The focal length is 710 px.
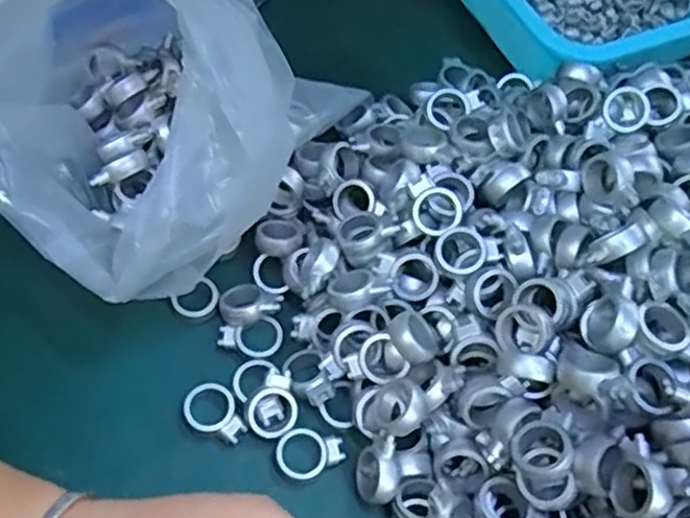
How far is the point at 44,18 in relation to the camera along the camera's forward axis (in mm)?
345

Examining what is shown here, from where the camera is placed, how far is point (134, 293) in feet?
1.177

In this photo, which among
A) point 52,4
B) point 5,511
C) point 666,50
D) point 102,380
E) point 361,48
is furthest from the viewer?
point 361,48

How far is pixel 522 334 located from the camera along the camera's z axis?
34.6cm

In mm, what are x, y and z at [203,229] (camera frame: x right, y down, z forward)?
(-72, -15, 357)

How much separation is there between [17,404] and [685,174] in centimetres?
36.7

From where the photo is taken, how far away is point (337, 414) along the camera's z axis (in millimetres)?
370

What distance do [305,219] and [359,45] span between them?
6.79 inches

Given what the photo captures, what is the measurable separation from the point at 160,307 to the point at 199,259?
0.039 metres

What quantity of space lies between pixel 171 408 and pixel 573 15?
0.397m

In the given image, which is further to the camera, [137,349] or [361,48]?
[361,48]

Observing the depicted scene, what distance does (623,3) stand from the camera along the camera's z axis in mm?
539

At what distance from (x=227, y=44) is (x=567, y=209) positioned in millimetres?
195

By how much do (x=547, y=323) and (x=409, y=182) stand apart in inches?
4.14

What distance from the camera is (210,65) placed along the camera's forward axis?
1.006ft

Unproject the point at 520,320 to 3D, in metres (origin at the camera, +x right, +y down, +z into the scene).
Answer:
(0.084, 0.029, 0.344)

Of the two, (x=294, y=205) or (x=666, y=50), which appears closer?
(x=294, y=205)

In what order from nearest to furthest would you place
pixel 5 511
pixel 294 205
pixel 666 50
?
pixel 5 511 < pixel 294 205 < pixel 666 50

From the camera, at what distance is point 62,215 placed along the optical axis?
35.9 cm

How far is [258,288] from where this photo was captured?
15.57 inches

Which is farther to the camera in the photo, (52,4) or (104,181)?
(104,181)

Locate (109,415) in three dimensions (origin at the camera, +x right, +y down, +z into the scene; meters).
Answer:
(-0.124, 0.082, 0.371)

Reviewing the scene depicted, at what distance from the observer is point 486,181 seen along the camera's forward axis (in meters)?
0.390
